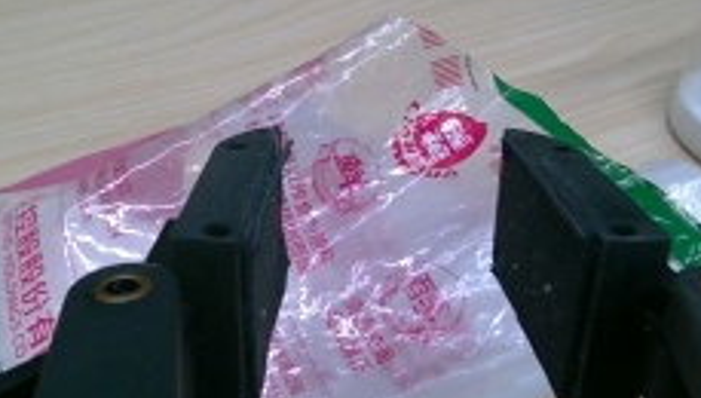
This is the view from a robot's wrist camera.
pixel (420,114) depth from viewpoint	19.2 centimetres.
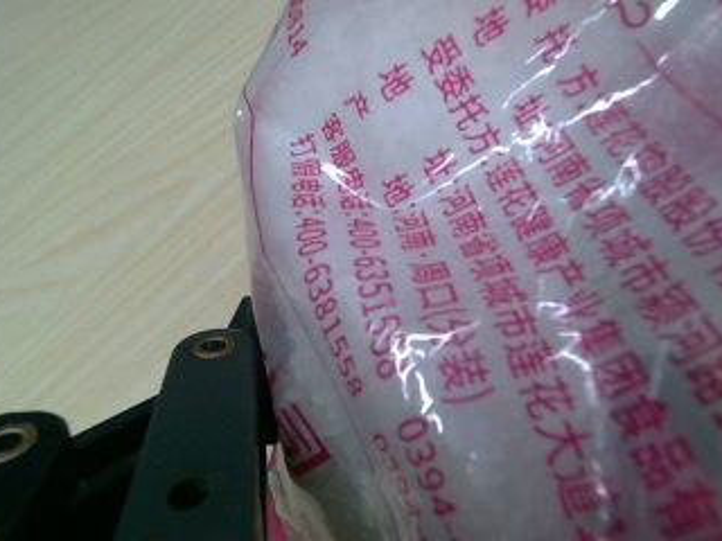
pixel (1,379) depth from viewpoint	16.6 centimetres.
